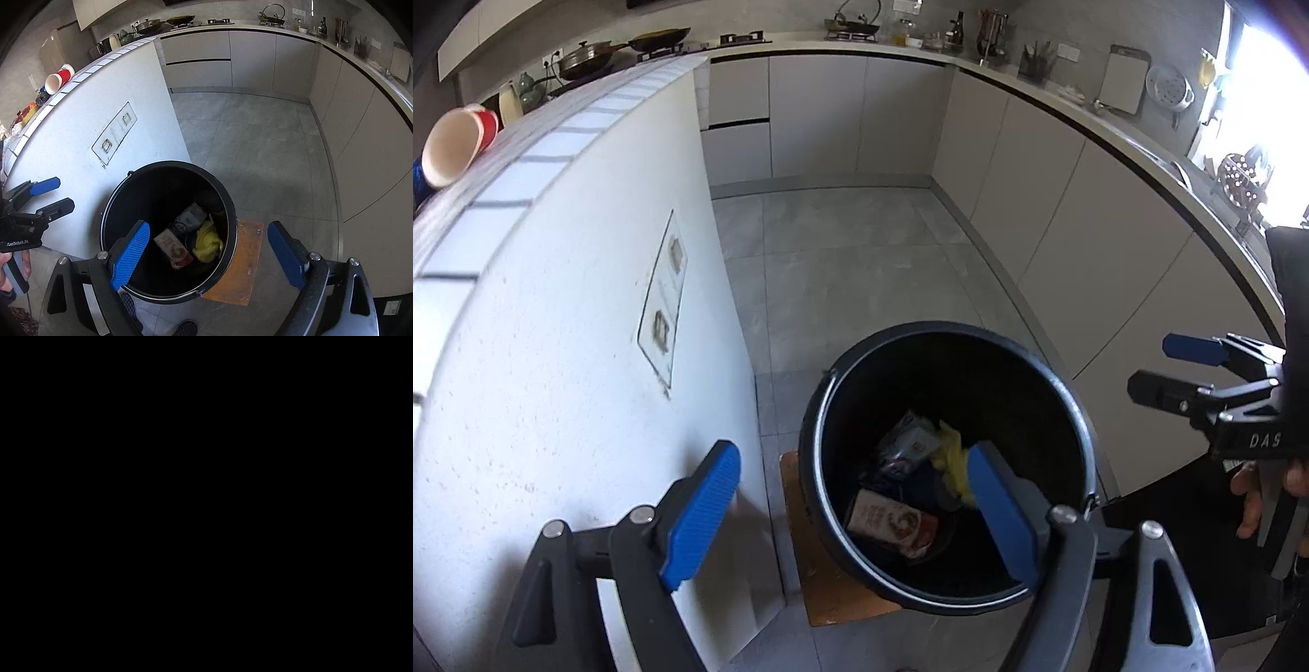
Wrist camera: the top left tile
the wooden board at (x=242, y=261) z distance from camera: 38 cm
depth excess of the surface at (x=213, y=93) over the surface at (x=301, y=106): 24 cm
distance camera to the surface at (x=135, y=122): 44 cm
